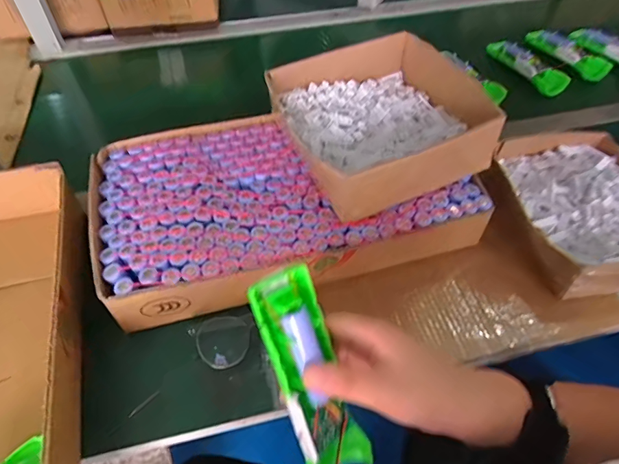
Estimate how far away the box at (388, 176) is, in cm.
49.7
